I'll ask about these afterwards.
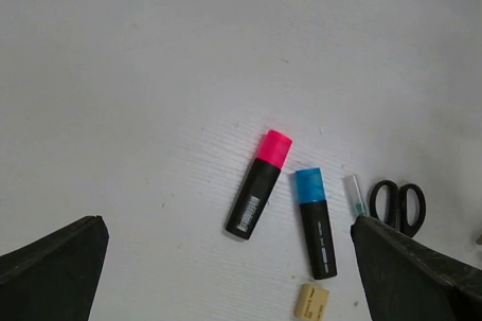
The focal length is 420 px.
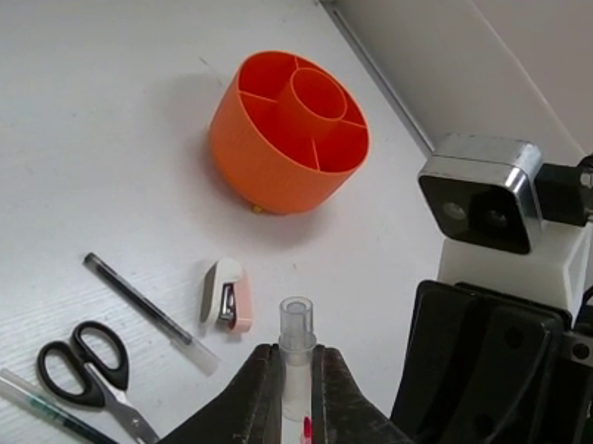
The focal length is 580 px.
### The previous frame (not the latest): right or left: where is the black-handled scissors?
right

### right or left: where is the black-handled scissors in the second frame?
left

